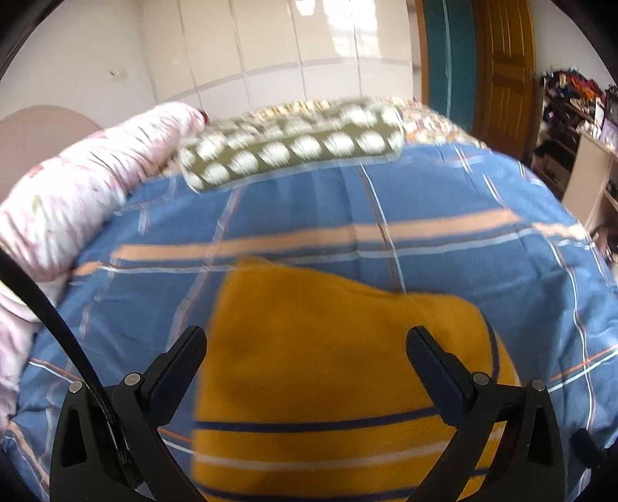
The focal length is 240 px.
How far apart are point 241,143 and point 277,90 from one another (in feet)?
5.157

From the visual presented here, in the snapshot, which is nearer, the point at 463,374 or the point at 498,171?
the point at 463,374

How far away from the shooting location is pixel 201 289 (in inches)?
9.50

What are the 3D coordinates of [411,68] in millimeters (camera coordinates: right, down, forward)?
(811, -1479, 1264)

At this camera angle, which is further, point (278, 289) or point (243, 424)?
point (278, 289)

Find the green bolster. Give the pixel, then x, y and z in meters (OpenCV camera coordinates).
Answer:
(294, 149), at (-0.021, -0.176, 0.351)

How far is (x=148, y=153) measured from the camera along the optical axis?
51.2cm

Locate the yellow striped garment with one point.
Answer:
(332, 371)

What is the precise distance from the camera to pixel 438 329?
0.132m

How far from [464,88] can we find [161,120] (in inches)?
121.80

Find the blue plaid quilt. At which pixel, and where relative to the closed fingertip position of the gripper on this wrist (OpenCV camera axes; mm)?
(444, 193), offset (197, -129, 160)

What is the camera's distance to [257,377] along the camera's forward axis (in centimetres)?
11.7

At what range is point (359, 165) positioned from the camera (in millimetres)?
360

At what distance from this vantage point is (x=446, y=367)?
0.229 ft

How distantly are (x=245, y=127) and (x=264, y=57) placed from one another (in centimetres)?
153.6

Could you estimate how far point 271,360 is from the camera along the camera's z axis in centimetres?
12.5

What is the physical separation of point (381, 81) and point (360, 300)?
1929 millimetres

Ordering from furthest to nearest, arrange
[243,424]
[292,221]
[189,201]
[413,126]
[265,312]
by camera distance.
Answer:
[413,126] > [189,201] > [292,221] > [265,312] > [243,424]

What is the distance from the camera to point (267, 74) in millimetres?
1367

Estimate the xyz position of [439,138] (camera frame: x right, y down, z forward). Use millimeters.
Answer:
(348, -320, 496)
